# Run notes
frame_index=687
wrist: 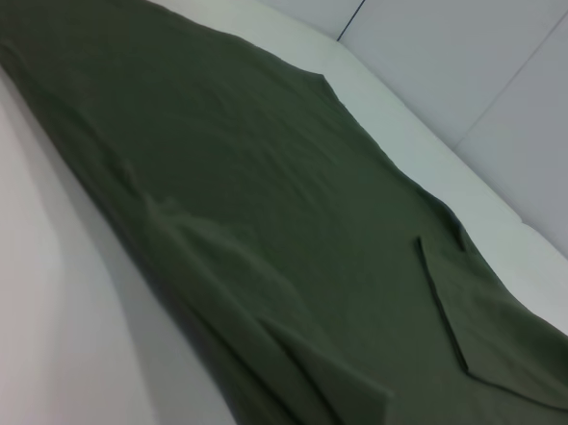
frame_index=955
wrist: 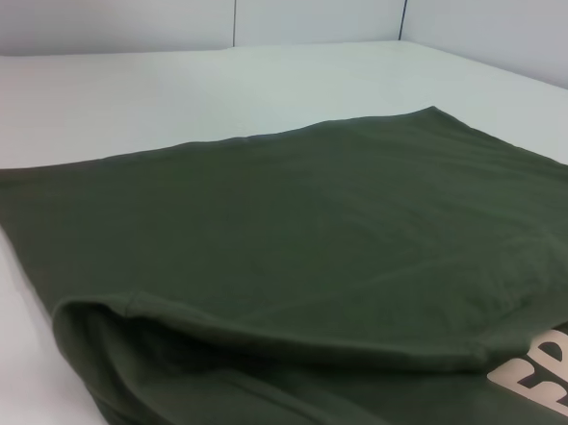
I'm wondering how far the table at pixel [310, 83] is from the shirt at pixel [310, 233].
Looks like 44.5cm.
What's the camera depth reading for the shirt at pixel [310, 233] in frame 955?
Maybe 42.7cm.
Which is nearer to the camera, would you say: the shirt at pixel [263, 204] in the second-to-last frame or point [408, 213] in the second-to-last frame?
Pretty sure it's the shirt at pixel [263, 204] in the second-to-last frame.
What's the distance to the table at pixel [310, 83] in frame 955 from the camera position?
About 82.5cm from the camera.
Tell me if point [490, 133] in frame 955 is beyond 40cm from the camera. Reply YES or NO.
YES
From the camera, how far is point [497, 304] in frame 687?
About 56.8cm from the camera.
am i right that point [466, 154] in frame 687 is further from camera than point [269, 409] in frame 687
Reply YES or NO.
YES
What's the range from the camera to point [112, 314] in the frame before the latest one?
Its depth is about 28.1cm.
